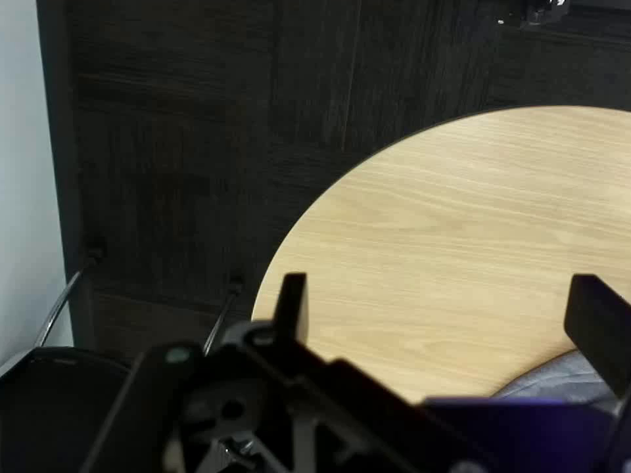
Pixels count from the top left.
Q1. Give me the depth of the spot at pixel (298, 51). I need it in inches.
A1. Approximately 56.6 inches.

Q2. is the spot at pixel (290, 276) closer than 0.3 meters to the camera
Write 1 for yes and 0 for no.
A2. 1

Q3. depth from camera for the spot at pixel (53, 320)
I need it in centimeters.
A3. Approximately 175.5 centimeters.

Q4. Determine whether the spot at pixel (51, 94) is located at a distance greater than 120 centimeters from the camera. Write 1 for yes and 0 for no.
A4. 1

